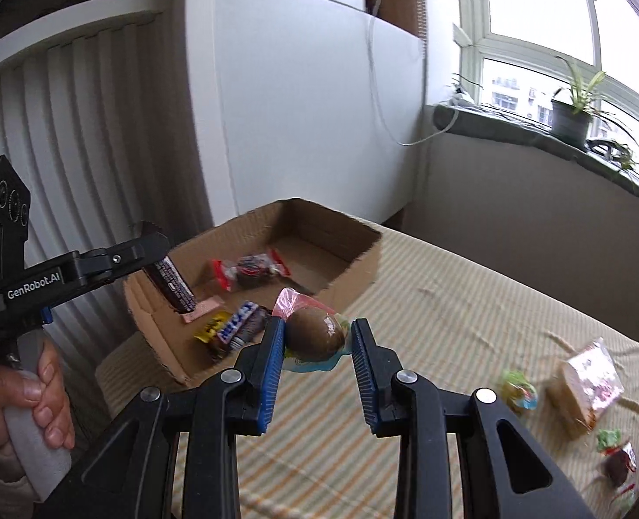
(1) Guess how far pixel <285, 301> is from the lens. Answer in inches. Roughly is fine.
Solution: Roughly 5 in.
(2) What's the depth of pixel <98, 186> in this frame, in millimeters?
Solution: Close to 278 mm.
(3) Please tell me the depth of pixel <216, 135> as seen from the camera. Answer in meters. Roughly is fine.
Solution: Maybe 0.27 m.
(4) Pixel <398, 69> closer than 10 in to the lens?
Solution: no
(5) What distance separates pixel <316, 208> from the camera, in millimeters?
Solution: Somewhere near 358 mm.
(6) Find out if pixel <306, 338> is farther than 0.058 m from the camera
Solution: yes
